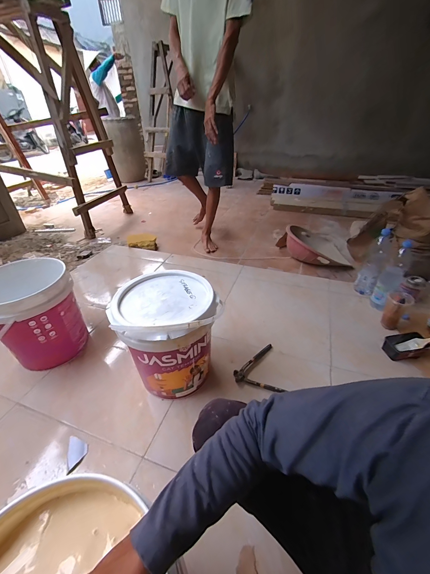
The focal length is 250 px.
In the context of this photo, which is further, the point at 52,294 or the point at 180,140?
the point at 180,140

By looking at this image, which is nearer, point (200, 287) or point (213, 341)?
point (200, 287)

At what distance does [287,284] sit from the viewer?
1.319 meters

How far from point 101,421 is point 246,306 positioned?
700 millimetres

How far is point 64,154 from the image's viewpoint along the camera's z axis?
5.618 feet

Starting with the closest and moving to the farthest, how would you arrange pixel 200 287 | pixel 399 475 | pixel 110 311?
pixel 399 475 < pixel 110 311 < pixel 200 287

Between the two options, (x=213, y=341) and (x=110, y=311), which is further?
(x=213, y=341)

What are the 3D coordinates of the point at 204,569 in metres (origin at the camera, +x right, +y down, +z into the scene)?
(-0.023, 0.596, 0.526)

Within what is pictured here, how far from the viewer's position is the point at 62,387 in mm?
873

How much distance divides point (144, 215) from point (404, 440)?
2415 mm

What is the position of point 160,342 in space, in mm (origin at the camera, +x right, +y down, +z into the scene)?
(-137, 138, 622)

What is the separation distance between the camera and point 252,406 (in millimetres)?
369

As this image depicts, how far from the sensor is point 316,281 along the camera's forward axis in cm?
136.5

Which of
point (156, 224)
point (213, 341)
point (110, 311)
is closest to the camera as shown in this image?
point (110, 311)

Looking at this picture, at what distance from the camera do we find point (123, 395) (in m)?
0.849

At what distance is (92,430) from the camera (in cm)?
75.4

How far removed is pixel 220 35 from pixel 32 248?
1683 millimetres

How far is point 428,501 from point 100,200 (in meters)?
2.353

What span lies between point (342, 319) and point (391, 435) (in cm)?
101.4

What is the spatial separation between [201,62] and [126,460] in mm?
1731

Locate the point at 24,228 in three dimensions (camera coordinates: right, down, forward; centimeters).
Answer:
(-154.8, -47.3, 201.9)

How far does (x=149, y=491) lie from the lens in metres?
0.633

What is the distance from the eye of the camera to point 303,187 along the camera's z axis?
254.9 centimetres
